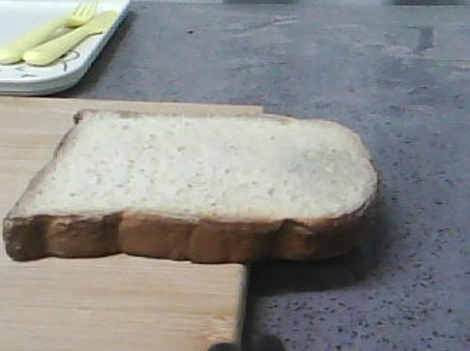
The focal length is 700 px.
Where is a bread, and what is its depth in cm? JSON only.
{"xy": [202, 187], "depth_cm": 27.0}
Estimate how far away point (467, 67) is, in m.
0.513
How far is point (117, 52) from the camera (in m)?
0.546
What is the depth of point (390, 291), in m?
0.265
